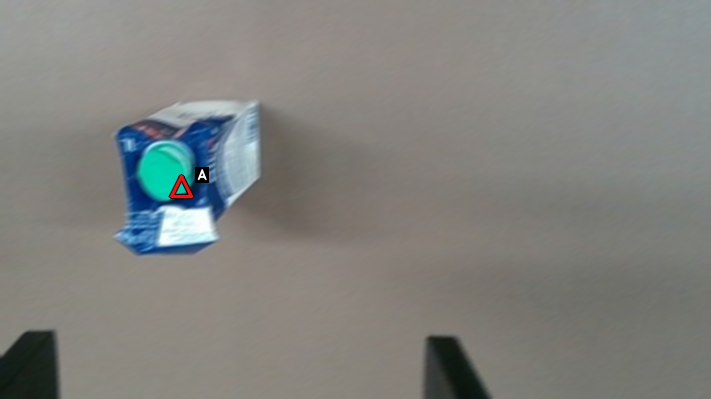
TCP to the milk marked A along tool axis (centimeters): 20.6
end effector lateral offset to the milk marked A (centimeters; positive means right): -5.0
